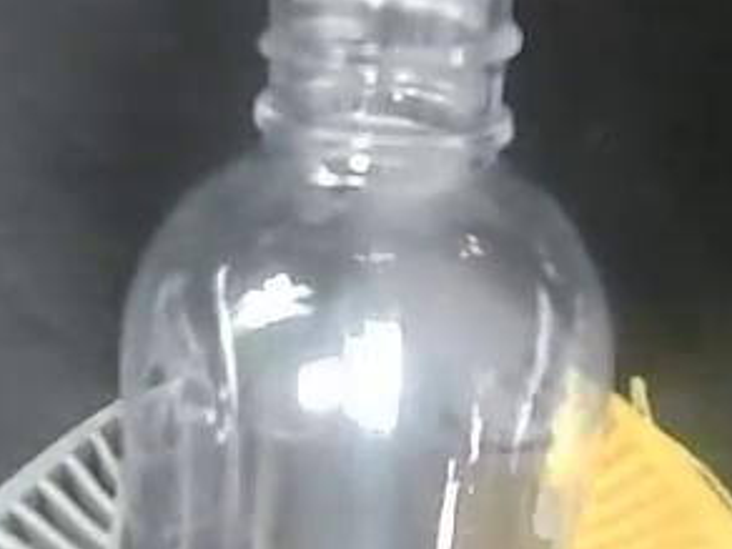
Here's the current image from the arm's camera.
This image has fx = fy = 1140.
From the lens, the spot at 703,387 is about 128 millimetres away.
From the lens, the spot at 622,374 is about 127 millimetres away.
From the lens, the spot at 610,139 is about 113 millimetres away.
